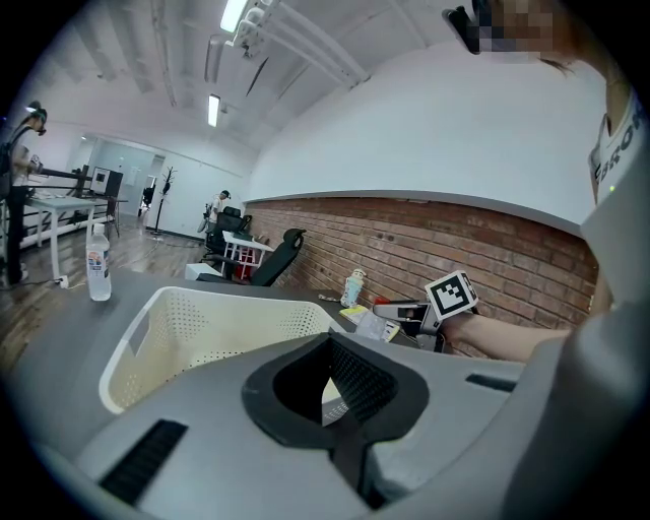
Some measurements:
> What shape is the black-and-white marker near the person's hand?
The marker is square.
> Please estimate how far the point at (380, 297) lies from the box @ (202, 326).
approx. 0.80 m
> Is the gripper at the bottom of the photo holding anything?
No, it doesn't appear to be holding anything.
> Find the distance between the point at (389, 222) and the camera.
approx. 0.86 m
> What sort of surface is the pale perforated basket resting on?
A grey tabletop
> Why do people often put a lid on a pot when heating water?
A lid keeps the heat in, so the water boils sooner.
